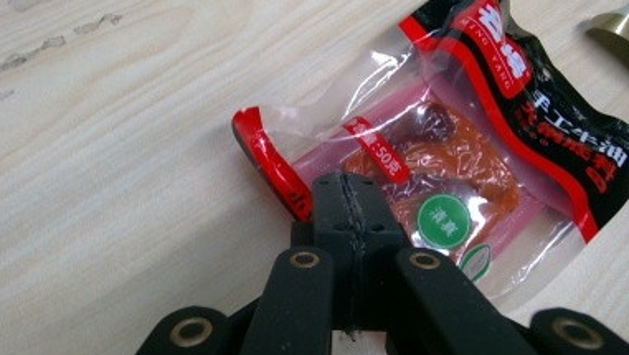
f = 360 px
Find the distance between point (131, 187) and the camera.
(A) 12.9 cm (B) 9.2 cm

A

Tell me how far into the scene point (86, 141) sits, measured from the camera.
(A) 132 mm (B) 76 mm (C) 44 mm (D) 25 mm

A

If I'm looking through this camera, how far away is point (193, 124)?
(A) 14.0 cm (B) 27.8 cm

A

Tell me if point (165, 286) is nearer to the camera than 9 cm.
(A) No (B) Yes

A

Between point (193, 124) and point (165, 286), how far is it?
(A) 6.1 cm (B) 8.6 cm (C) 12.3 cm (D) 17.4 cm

A

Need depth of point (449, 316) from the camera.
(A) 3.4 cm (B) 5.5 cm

B

